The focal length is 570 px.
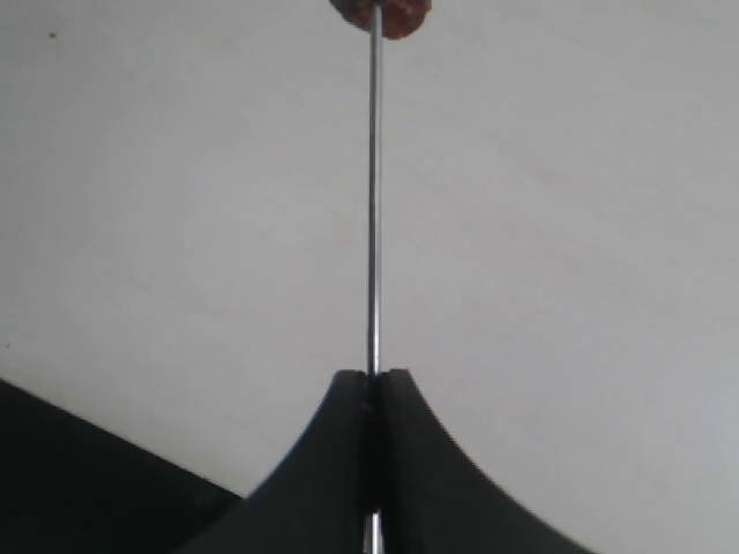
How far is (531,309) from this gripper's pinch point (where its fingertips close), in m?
0.16

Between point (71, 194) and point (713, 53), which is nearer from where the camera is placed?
point (713, 53)

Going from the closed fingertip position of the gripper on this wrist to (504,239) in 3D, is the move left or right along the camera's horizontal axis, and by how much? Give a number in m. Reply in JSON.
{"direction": "right", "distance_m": 0.062}

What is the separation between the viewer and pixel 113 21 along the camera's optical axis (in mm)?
272

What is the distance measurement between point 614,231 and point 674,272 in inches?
1.28

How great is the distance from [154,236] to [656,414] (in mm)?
250

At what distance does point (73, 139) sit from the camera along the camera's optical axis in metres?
0.28

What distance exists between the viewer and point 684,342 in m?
0.26

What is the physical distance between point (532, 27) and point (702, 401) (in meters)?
0.19

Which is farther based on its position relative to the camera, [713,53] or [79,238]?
[79,238]

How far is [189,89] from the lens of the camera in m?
0.27

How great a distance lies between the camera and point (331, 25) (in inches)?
10.45

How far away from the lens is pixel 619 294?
262 millimetres

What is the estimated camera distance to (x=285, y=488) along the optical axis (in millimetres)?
74

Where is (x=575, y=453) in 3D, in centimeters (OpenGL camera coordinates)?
(9.6, -9.2, -26.6)

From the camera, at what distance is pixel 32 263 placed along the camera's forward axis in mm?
281

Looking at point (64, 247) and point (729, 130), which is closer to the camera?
point (729, 130)

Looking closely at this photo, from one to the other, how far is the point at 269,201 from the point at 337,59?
0.07 m

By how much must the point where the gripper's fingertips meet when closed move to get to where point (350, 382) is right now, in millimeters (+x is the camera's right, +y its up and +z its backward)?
(-5, 9, 12)

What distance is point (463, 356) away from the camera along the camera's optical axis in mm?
267

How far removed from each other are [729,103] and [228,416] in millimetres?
272

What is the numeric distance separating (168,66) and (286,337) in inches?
5.54

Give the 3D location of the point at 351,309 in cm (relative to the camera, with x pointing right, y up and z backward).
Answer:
(-0.8, -2.7, -27.0)

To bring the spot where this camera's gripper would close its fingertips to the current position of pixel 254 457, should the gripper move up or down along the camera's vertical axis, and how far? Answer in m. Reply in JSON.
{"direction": "down", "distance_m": 0.065}

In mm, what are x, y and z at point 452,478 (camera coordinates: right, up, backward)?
(11, -30, -77)
